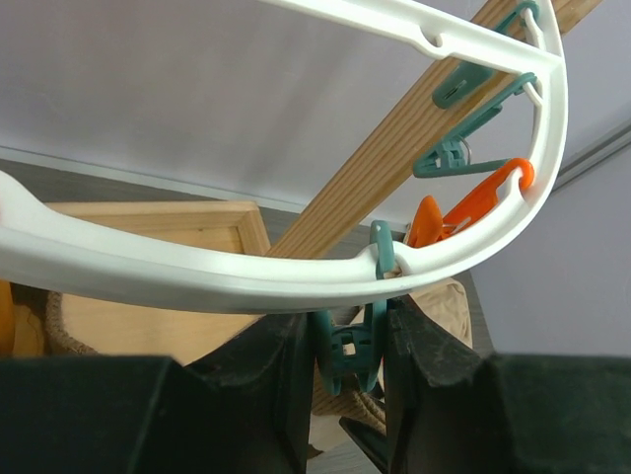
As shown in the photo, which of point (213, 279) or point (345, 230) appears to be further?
point (345, 230)

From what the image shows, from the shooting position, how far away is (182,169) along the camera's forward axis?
1.973 ft

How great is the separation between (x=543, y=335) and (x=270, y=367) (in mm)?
756

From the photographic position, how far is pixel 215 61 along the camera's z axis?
458 millimetres

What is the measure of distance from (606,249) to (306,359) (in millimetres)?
698

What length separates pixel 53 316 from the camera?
0.421m

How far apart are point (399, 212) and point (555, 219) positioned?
0.904 ft

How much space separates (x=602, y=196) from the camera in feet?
2.140

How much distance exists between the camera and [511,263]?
779 mm

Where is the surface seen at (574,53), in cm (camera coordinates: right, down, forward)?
(32.9, -23.3, 51.1)

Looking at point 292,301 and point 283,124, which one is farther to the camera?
point 283,124

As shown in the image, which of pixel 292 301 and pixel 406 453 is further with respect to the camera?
pixel 292 301

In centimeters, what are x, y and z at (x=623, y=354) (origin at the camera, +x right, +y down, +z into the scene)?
(45.9, 17.4, 58.8)

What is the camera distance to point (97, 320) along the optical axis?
465 mm

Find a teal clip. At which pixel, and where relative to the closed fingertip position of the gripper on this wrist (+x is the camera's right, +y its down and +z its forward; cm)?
(349,357), offset (-0.1, 1.6, -2.9)

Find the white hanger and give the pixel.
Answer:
[232,269]

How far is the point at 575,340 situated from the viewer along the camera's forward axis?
0.650m

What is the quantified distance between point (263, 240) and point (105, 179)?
0.213 metres

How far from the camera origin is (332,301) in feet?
0.327
